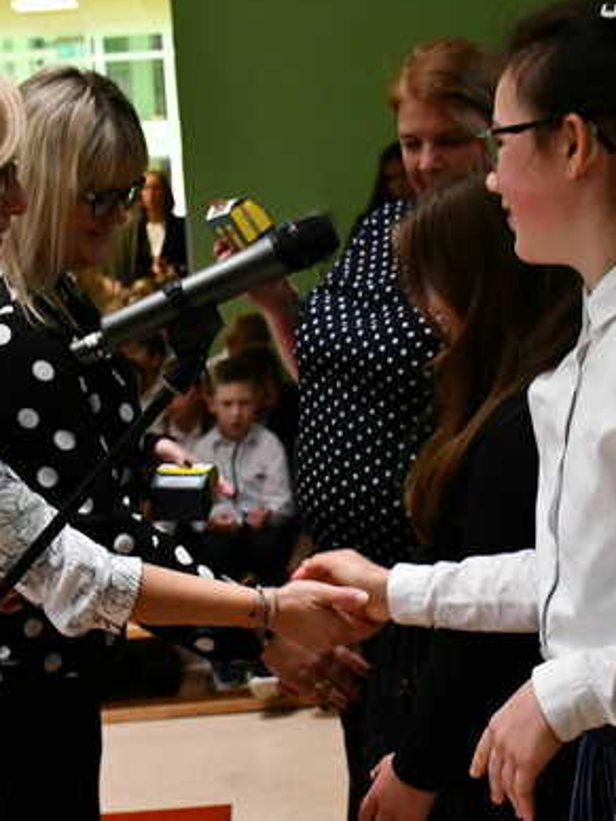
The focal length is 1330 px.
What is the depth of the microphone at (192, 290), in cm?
117.1
